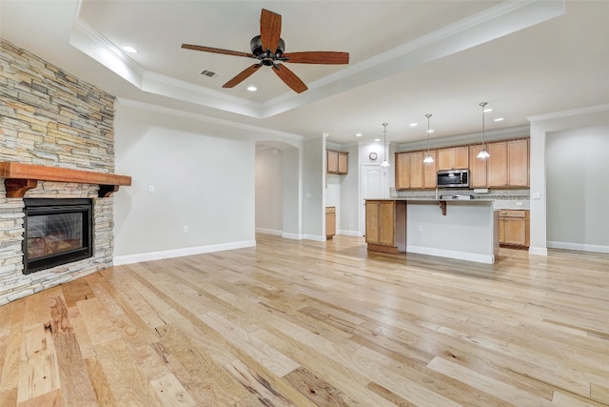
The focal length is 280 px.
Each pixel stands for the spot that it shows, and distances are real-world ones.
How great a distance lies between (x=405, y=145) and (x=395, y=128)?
1.96 meters

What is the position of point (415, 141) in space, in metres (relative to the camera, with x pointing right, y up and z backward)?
(3.13, 1.75, -7.96)

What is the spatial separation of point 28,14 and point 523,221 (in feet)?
27.0

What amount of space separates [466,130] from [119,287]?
7.36 metres

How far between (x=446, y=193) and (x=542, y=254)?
101 inches

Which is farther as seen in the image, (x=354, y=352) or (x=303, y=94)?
(x=303, y=94)

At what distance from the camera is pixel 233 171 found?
19.9ft

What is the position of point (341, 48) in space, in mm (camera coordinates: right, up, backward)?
(455, 1927, -3506)

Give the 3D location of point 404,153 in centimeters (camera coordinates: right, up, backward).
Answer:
(287, 141, -806)

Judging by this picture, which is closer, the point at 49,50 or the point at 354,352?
the point at 354,352

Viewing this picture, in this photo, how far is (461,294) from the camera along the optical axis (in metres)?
3.20

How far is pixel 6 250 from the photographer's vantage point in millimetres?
2973

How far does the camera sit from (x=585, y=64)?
3.41 meters

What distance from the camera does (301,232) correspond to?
7477 mm

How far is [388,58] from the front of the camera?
3.64 meters

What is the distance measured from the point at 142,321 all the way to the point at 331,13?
3438mm

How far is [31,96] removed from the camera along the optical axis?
3.21 meters

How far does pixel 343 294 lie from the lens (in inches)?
126

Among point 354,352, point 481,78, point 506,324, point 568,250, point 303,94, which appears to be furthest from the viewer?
point 568,250

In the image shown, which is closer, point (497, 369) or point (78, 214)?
point (497, 369)

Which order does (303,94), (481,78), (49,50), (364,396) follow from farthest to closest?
1. (303,94)
2. (481,78)
3. (49,50)
4. (364,396)

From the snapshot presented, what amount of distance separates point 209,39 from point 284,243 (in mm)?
4527

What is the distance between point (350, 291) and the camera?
3.29 m
